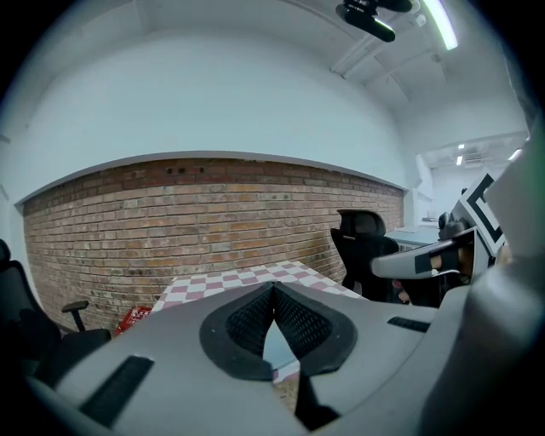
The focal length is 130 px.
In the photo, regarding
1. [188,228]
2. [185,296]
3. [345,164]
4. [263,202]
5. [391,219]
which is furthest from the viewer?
[391,219]

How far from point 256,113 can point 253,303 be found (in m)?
0.905

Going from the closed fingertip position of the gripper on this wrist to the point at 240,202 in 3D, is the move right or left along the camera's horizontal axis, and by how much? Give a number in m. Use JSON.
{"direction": "left", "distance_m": 0.196}

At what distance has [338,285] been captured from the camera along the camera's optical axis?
509mm

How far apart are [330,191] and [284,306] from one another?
1.098 meters

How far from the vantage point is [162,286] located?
59.0cm

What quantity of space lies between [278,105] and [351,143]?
0.726 metres

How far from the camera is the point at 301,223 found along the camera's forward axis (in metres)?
0.919

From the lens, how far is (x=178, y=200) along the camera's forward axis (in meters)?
0.634

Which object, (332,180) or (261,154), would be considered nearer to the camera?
(261,154)

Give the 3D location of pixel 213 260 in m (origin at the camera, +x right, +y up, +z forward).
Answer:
(-0.346, -0.242, 0.708)

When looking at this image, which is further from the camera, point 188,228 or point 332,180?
point 332,180

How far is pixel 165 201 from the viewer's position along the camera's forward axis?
60.7 centimetres

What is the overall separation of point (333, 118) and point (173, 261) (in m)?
1.579

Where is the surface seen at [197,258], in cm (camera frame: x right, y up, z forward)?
(-43.4, -22.8, 67.4)

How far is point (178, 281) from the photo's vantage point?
0.576 meters

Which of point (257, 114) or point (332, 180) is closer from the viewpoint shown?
point (257, 114)

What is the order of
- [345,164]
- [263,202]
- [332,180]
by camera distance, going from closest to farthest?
[263,202]
[345,164]
[332,180]

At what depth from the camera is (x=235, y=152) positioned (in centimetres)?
62.1

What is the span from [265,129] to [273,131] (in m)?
0.054

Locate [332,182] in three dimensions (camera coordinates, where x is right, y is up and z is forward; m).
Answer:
(0.523, 0.317, 1.024)

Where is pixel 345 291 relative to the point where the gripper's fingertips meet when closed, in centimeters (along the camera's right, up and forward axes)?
(30.1, -25.0, 34.6)

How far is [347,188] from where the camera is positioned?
1.102 metres

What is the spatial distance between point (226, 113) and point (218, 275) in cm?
92.8

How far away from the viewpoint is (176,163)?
619mm

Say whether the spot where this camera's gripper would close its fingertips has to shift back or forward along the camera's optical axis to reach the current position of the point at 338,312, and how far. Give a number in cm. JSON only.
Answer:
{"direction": "back", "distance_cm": 5.1}

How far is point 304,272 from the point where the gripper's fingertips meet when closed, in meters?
0.649
